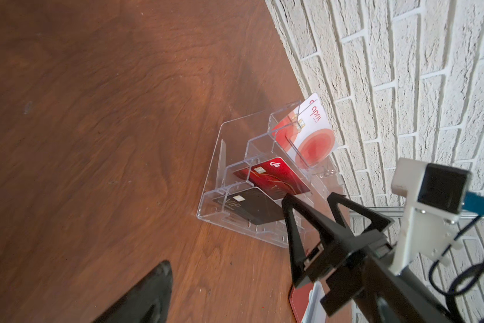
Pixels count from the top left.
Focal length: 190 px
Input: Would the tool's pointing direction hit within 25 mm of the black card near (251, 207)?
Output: no
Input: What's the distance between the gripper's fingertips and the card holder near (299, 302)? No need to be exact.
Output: 305 mm
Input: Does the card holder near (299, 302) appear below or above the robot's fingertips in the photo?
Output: below
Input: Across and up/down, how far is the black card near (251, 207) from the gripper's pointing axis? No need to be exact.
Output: 17 mm to the left, 55 mm down
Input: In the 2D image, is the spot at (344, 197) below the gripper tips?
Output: no
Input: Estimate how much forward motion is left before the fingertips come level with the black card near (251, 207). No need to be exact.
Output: 107 mm
